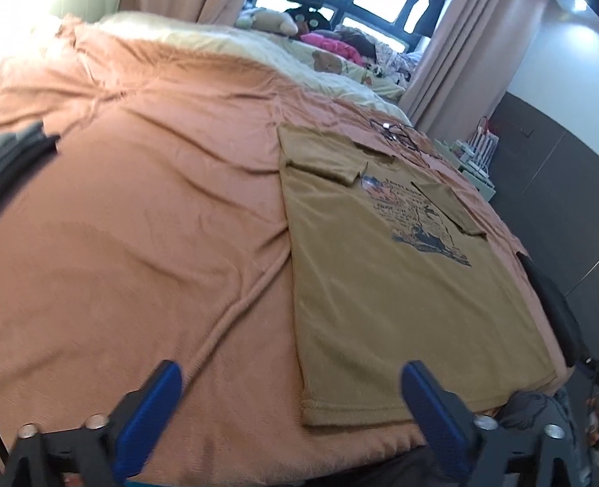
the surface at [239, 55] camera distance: 32.1 in
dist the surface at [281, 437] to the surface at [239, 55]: 41.3 in
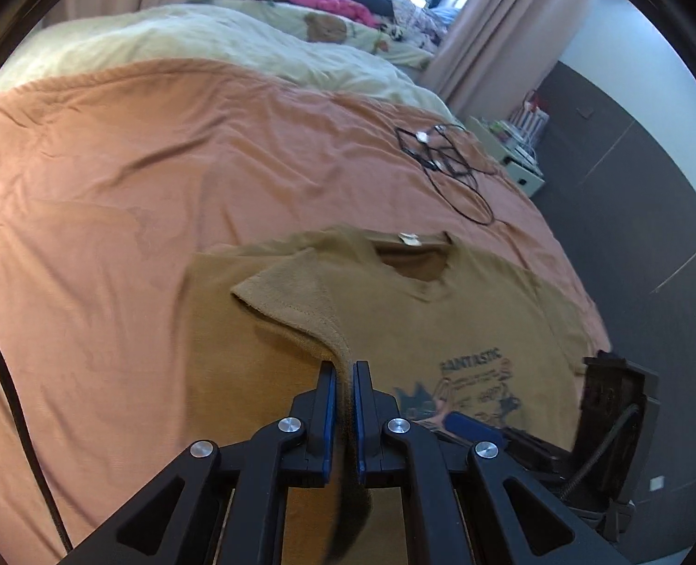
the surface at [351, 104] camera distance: 21.0 in
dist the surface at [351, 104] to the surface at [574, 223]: 54.1 in
